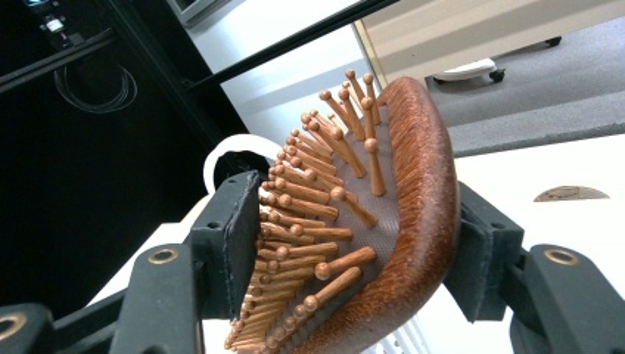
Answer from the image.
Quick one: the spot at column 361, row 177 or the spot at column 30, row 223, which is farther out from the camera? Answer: The spot at column 30, row 223.
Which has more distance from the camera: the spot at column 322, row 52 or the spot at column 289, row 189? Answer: The spot at column 322, row 52.
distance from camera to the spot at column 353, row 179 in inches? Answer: 4.0 inches.
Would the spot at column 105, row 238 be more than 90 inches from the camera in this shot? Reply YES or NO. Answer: NO.
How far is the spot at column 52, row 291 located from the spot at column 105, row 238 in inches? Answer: 9.0 inches.
